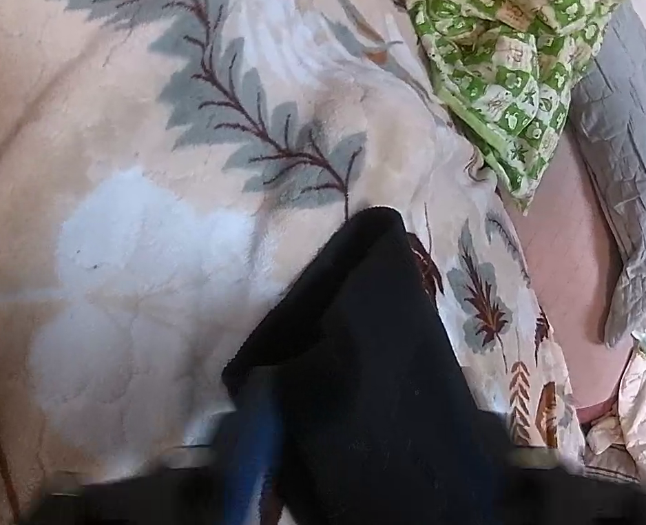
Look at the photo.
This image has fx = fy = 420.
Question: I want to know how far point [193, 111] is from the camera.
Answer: 14.4 cm

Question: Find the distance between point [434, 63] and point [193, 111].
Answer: 34.7 cm

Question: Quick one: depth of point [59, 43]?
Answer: 9.8 cm

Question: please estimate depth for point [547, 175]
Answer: 60.2 cm

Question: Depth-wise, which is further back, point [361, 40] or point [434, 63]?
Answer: Point [434, 63]

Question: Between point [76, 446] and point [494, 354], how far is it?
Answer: 36.1 cm

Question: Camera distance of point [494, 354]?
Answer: 36.8 cm

